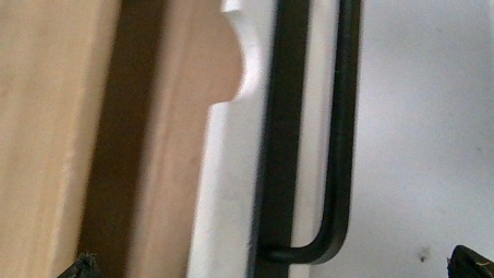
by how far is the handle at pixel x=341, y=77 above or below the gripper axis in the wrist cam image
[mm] 9 mm up
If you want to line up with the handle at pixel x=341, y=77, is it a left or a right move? right
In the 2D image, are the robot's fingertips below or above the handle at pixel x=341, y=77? below
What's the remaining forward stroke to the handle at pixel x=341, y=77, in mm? 94 mm
